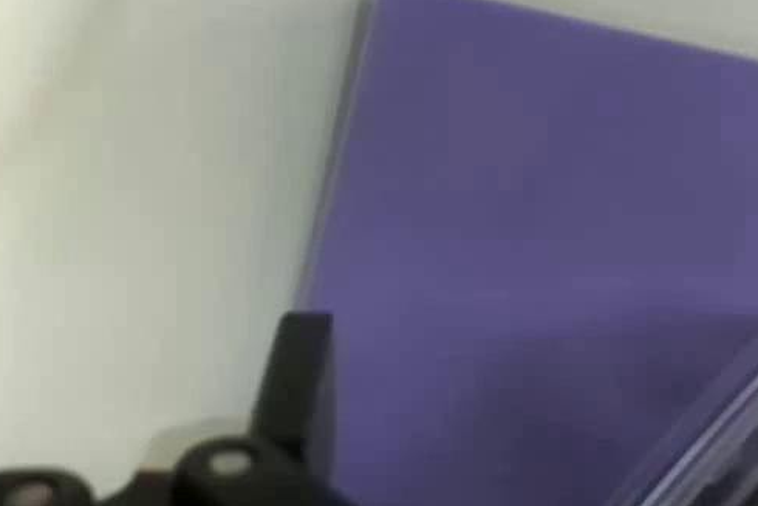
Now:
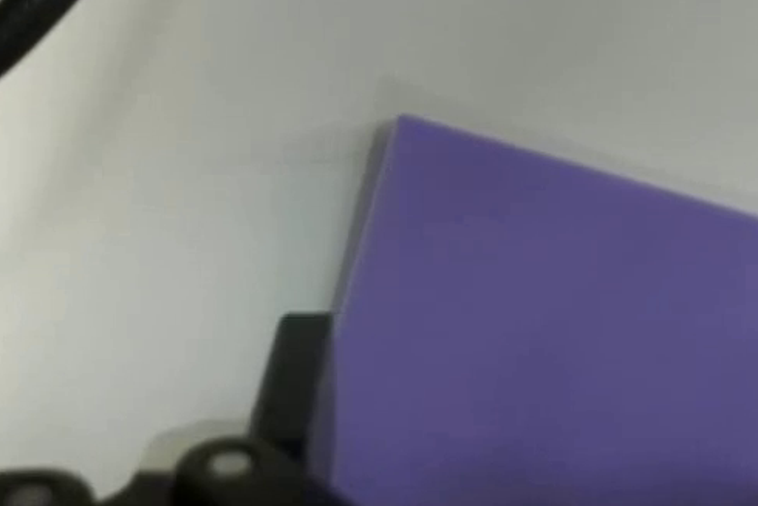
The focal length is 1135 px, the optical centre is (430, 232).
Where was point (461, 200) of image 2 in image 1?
[445, 53]
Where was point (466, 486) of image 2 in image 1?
[462, 322]
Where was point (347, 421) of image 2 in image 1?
[349, 269]
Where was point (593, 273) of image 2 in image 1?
[571, 114]
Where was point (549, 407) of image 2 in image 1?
[536, 243]
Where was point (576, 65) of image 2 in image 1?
out of view
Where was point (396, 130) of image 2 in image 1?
out of view
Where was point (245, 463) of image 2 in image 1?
on the gripper
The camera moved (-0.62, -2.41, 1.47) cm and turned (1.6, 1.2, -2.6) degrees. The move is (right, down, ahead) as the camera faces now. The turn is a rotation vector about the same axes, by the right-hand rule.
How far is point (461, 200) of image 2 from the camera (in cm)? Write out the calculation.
Match in image 1: (445, 53)
Lens distortion: small
Without the rotation = (445, 53) rotated by (-1.6, -1.2, 2.6) degrees = (429, 86)
Disparity in y = 86 - 200 = -114 px
Pixels from centre = 86 - 232 = -146 px
Depth = (focal length * move down - pixels from centre * move ahead) / disparity = (1135 * (-2.41) - (-146) * 1.47) / (-114) = (-2735.35 - (-214.62)) / (-114) = -2520.73 / (-114) = 22.1 cm
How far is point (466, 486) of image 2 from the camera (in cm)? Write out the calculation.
Match in image 1: (462, 322)
Lens distortion: small
Without the rotation = (462, 322) rotated by (-1.6, -1.2, 2.6) degrees = (433, 355)
Disparity in y = 355 - 486 = -131 px
Pixels from centre = 355 - 232 = 123 px
Depth = (focal length * move down - pixels from centre * move ahead) / disparity = (1135 * (-2.41) - 123 * 1.47) / (-131) = (-2735.35 - 180.81) / (-131) = -2916.16 / (-131) = 22.3 cm
